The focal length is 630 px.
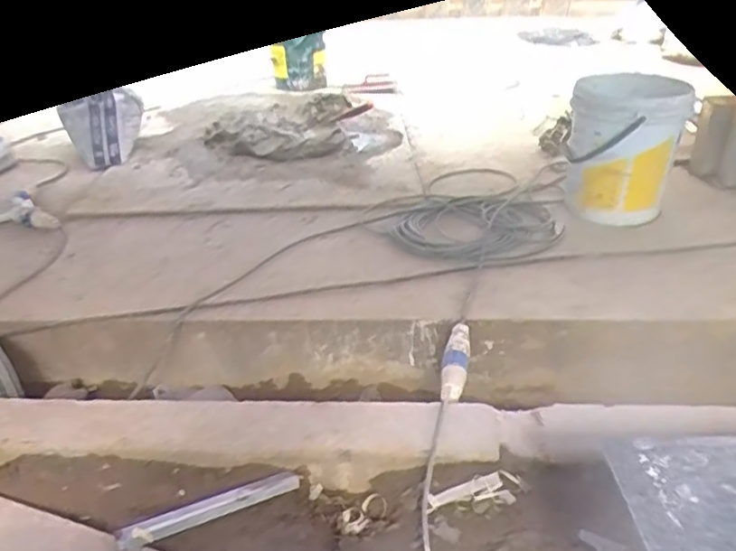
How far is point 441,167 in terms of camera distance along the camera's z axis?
7.384 ft

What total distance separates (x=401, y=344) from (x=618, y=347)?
46.2cm

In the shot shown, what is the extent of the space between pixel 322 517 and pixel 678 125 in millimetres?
1323

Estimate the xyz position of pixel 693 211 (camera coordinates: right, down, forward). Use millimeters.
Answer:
(973, -190, 1877)

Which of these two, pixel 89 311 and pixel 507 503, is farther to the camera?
pixel 89 311

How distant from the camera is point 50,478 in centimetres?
102.3

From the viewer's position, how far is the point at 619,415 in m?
1.035

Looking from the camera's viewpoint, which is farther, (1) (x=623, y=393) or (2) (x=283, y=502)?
(1) (x=623, y=393)

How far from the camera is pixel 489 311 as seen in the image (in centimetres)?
140.8

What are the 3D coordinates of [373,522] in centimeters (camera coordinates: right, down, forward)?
(0.9, 38.5, 97.8)

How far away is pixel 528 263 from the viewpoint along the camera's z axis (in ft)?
5.119

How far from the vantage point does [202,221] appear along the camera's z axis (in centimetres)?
198.5

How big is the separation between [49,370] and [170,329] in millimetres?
377

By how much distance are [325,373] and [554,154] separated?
1295 mm

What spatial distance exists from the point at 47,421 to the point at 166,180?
153.8cm

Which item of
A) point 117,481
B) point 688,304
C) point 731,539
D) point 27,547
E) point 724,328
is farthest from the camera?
point 688,304

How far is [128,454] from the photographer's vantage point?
3.408ft

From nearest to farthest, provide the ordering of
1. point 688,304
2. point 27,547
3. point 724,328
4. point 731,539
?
point 731,539 < point 27,547 < point 724,328 < point 688,304

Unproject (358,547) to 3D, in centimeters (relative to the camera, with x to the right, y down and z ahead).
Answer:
(-1.4, 40.0, 92.2)

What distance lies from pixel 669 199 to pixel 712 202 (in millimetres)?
126

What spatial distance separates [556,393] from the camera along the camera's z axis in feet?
4.582

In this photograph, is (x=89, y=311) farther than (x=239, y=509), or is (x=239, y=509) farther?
(x=89, y=311)

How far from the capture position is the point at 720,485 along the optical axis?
0.692 metres
